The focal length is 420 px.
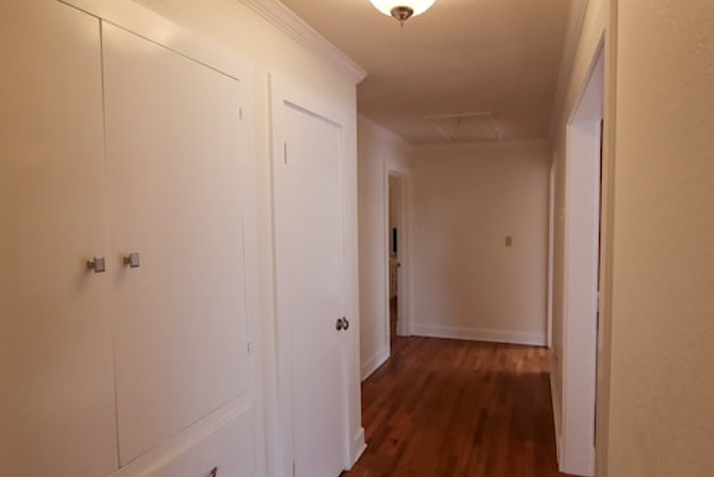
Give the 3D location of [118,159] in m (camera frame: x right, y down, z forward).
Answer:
(-0.62, -0.21, 1.19)

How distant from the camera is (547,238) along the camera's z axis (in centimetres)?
466

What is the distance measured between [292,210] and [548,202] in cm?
359

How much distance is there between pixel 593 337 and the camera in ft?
7.22

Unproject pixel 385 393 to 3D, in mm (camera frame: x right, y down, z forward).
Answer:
(259, 1332, 3630)

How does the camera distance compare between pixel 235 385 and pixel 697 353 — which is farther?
pixel 235 385

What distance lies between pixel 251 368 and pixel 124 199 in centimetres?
82

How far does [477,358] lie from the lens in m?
4.41

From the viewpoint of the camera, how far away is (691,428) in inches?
21.3

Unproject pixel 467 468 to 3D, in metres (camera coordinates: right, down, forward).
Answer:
(0.66, 1.37, 2.45)

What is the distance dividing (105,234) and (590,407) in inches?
95.3

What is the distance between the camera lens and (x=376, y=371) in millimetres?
4167

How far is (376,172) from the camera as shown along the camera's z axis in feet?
13.9

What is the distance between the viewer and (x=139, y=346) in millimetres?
1249

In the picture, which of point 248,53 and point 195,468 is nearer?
point 195,468

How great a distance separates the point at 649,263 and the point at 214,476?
4.94ft

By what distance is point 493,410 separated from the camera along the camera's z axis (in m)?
3.18

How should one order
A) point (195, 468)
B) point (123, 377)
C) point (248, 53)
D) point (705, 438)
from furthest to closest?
1. point (248, 53)
2. point (195, 468)
3. point (123, 377)
4. point (705, 438)

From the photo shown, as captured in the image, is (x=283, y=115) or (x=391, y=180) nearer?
(x=283, y=115)

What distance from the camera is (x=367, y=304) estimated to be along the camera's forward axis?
4.10 m

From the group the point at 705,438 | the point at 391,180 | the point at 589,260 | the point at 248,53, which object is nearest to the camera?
the point at 705,438

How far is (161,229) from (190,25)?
689 mm

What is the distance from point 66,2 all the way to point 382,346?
3.88 m
